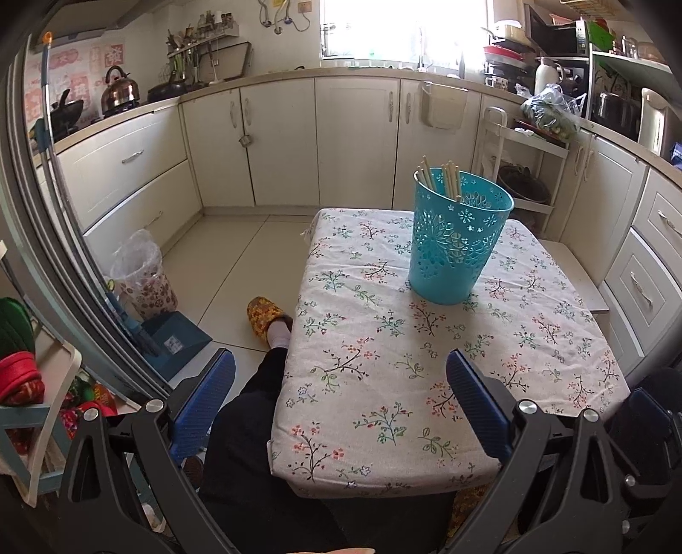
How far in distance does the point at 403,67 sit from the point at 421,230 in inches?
59.20

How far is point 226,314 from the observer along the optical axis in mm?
894

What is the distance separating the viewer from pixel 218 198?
4.458 feet

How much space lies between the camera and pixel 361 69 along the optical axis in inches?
33.35

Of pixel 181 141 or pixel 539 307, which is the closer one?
pixel 539 307

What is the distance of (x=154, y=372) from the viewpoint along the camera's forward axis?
52.4cm

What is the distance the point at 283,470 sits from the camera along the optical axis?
18.7cm

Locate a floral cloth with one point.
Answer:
(384, 362)

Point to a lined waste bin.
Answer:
(143, 273)

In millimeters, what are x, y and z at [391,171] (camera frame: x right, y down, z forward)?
(245, -497, 1150)

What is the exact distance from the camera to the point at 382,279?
0.390 m

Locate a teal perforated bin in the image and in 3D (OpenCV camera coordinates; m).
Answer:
(458, 243), at (0.136, -0.039, 0.275)

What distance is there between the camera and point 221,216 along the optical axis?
143.9cm

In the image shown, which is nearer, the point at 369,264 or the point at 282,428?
the point at 282,428

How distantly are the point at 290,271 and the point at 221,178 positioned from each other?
71.6 cm

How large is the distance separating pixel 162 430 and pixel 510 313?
16.37 inches

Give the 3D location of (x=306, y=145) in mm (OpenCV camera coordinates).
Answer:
(-156, -618, 1118)

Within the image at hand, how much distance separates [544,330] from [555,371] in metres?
0.075

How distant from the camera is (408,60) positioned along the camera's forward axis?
113.0cm

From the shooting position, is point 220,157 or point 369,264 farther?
point 220,157
